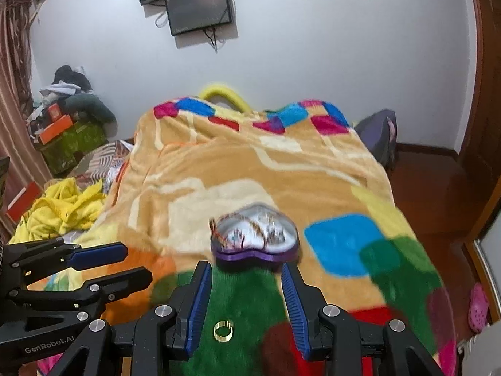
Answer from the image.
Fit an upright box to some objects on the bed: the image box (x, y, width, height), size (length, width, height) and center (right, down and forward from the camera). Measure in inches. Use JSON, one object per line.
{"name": "purple heart-shaped box", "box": [211, 203, 88, 61], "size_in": [3.8, 3.5, 1.2], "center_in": [0.3, 2.2, 10.5]}

